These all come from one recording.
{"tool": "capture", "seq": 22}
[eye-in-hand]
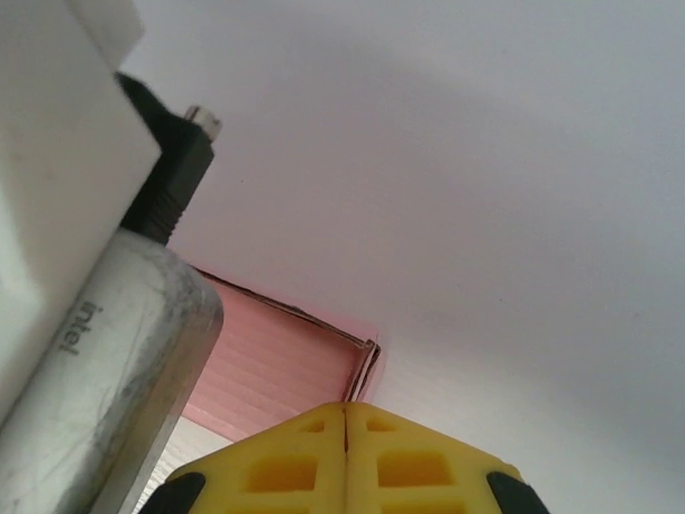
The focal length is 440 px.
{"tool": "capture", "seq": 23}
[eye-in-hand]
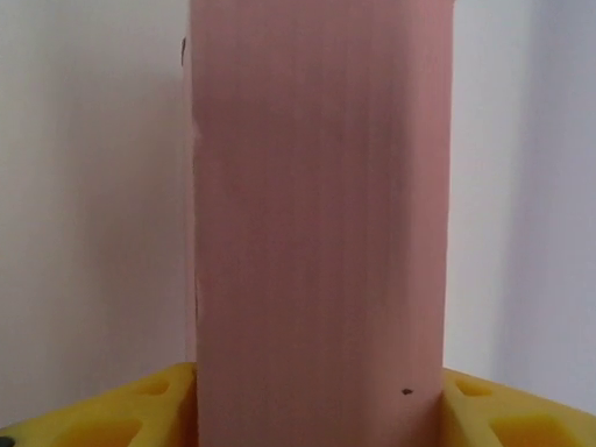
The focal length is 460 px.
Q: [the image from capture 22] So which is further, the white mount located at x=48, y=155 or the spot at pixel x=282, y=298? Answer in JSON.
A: {"value": "spot at pixel x=282, y=298"}
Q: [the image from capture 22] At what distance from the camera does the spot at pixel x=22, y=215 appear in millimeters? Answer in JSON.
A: {"value_mm": 38}
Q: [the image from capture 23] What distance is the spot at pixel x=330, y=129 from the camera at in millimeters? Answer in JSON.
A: {"value_mm": 68}
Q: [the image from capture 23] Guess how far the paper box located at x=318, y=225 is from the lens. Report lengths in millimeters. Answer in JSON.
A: {"value_mm": 69}
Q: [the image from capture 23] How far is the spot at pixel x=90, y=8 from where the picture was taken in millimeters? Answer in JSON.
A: {"value_mm": 123}
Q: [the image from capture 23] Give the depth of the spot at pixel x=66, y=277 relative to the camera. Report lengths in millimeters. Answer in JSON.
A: {"value_mm": 132}
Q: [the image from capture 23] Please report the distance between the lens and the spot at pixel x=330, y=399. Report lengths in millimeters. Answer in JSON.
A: {"value_mm": 72}
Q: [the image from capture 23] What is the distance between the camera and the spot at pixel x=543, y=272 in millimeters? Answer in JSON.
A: {"value_mm": 489}
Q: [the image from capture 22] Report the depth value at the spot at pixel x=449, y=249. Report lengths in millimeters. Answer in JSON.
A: {"value_mm": 222}
